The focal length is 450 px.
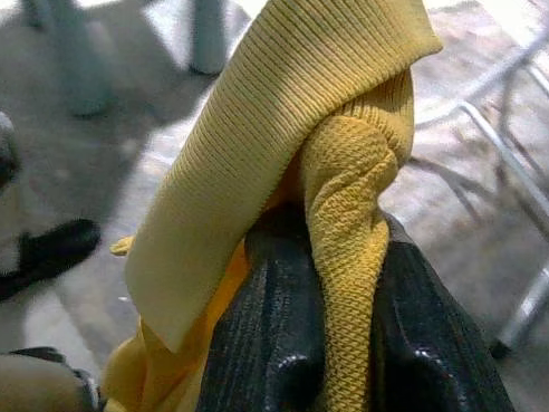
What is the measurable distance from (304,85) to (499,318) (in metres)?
0.842

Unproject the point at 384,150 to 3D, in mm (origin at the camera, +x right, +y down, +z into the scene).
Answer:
(17, -9, 69)

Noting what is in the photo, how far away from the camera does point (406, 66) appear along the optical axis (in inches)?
2.81

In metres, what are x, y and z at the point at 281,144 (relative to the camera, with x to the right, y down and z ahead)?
(0.001, -0.010, 0.072)

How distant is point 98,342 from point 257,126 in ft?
2.215

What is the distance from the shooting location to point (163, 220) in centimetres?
9.6

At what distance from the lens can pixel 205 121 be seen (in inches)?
3.17

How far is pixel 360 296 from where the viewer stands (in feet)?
0.200

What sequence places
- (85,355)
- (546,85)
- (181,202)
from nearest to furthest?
1. (181,202)
2. (85,355)
3. (546,85)

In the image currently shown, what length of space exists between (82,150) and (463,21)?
2.986 feet

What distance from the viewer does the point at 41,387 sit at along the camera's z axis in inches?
12.32

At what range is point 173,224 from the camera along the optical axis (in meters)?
0.094

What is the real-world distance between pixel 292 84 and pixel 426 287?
3.6 centimetres

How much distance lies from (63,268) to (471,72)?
92.2cm

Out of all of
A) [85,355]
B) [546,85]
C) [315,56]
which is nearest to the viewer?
[315,56]

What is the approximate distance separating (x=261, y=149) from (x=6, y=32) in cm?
99.2

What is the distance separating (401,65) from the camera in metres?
0.070

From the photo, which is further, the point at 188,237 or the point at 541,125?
the point at 541,125

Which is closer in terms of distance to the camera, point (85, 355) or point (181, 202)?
point (181, 202)

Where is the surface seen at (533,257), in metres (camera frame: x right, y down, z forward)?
(0.500, 0.099, 0.837)

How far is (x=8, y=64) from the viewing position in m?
0.852

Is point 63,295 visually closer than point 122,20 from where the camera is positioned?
Yes

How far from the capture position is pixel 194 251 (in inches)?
3.70
